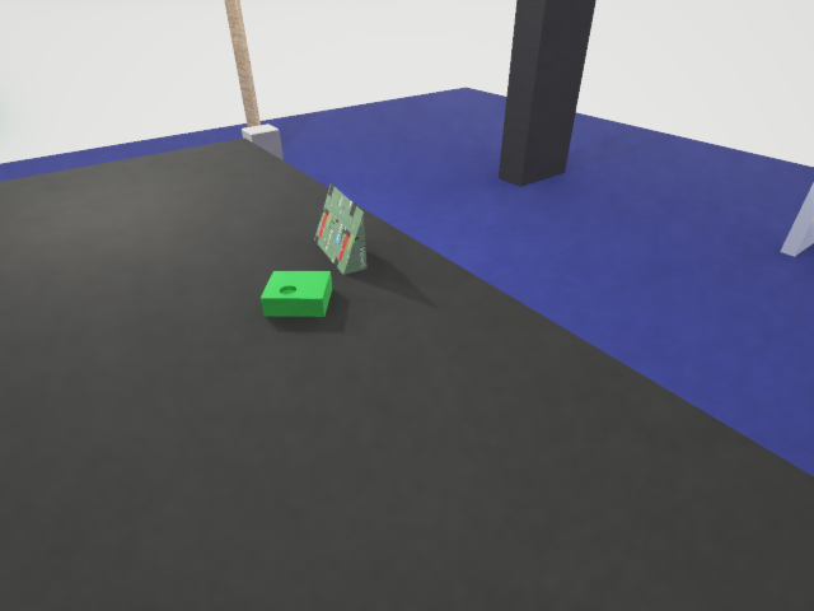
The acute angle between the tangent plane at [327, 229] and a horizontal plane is 67°.
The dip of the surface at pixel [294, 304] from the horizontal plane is 88°.
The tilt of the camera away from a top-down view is 56°.
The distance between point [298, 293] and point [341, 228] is 0.161 m.
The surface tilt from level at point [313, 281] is 0°.
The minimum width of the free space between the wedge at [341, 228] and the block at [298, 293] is 0.041 m.
